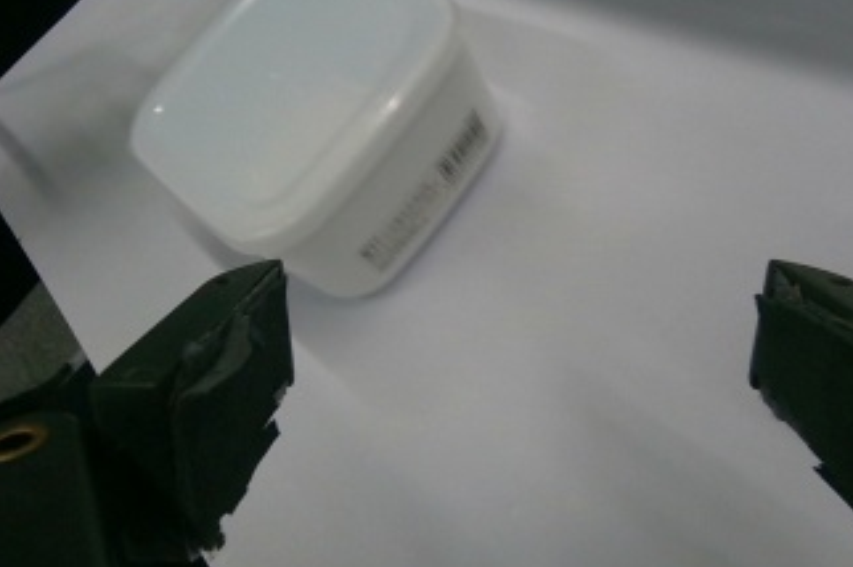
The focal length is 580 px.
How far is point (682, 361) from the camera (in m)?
0.18
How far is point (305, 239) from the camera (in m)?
0.18
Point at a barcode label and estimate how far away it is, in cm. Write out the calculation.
Location: (438, 186)
Endpoints: (373, 263), (484, 127)
Size in the image = √((484 - 373)² + (263 - 127)²) = 176 px
Real size ≈ 6.6 cm
Distance from the camera = focal length · real size / size in the image = 580 · 6.6 / 176 = 21.8 cm
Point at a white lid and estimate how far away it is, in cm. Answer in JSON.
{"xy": [274, 115], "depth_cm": 20.1}
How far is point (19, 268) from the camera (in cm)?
122.1
